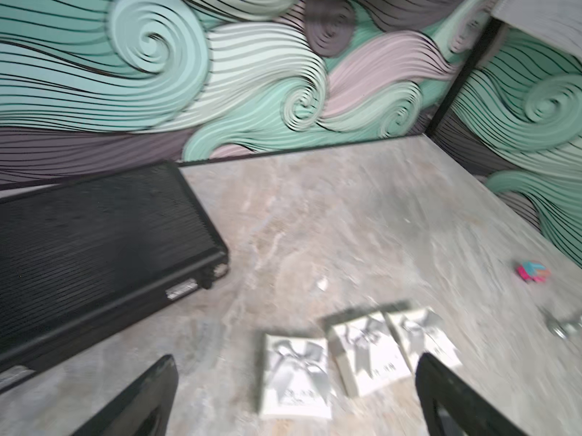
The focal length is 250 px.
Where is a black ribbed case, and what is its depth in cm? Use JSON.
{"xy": [64, 264], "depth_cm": 27.3}
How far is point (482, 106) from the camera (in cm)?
69.1
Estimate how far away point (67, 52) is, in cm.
34.5
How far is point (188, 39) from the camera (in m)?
0.396
